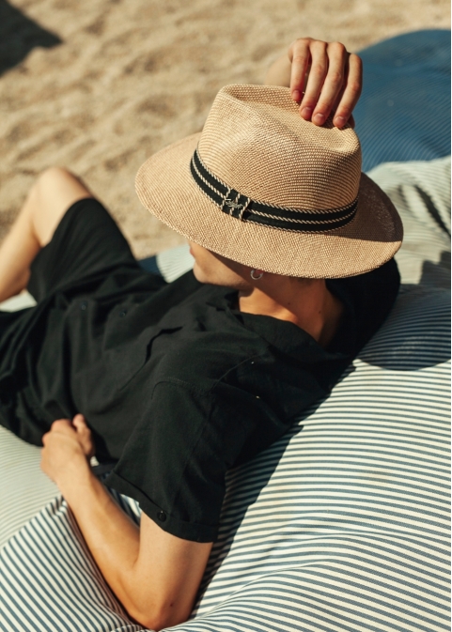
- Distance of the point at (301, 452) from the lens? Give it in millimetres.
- ~1194 millimetres
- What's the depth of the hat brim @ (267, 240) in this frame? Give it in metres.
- ~1.087 metres
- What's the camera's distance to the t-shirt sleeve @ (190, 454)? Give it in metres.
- ~1.088 metres
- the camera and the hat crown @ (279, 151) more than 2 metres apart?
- no
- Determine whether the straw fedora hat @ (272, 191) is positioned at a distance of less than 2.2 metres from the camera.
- yes
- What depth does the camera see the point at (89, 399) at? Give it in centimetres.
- ~136.2 centimetres
